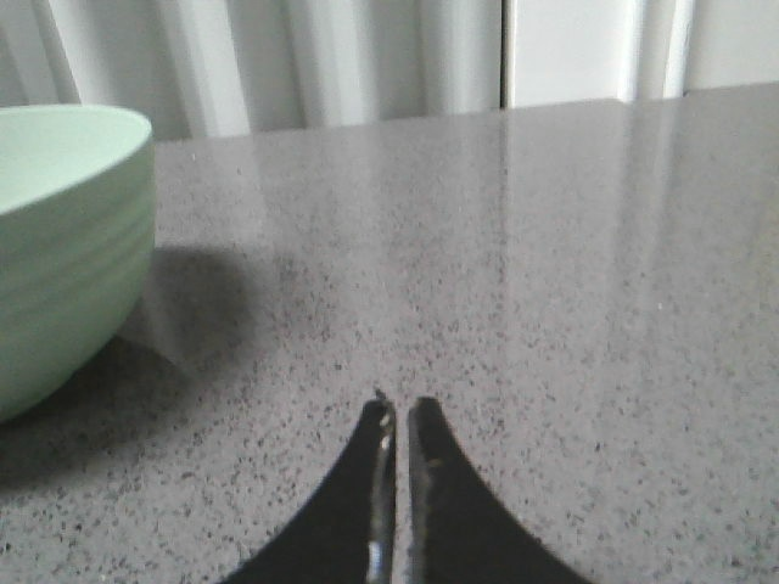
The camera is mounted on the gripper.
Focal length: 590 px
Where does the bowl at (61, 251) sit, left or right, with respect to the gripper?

Left.

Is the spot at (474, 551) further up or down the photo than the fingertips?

Down.

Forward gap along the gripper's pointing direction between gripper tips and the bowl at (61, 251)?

8.8 cm.

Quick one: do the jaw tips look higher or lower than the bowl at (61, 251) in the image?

Lower.

